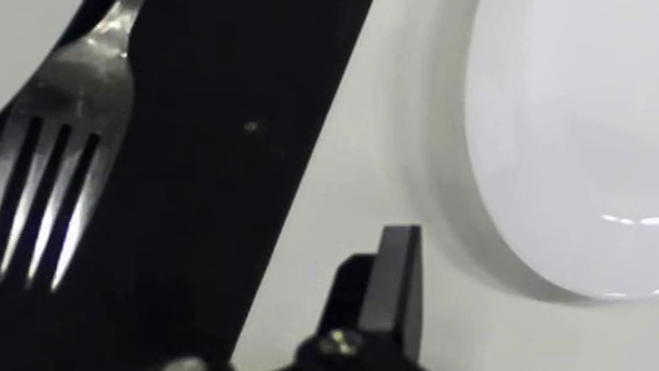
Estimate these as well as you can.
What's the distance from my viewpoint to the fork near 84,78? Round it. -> It's about 22cm away.
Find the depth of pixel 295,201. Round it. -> Around 26cm.
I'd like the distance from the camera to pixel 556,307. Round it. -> That's 32cm.
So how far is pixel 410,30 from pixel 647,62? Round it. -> Looks like 9cm.
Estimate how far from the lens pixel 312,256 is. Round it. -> Approximately 27cm.
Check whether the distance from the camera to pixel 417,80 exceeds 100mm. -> yes
